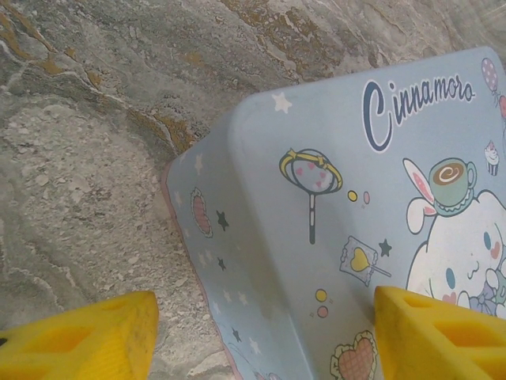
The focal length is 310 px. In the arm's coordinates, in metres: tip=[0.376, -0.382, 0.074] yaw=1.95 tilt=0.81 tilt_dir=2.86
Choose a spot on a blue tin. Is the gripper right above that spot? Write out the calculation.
Blue tin: pixel (356, 198)
Where the gripper would land: (261, 307)
Gap right in the picture ≈ 0.021 m
Gap up in the picture ≈ 0.032 m
Picture right, in the arm's axes = (cos(yaw), sin(yaw)) = (cos(1.95), sin(1.95)) = (-0.370, 0.929)
Picture up, in the arm's axes = (-sin(yaw), cos(yaw)) = (-0.929, -0.370)
Move = gap right × picture right + gap up × picture up = 0.021 × (-0.370, 0.929) + 0.032 × (-0.929, -0.370) = (-0.037, 0.008) m
Target = tip + move = (0.376, -0.382) + (-0.037, 0.008) = (0.339, -0.374) m
Distance to move = √((-0.037)² + 0.008²) = 0.038 m
Lined up (within 0.02 m)? 0.038 ≥ 0.02, so no
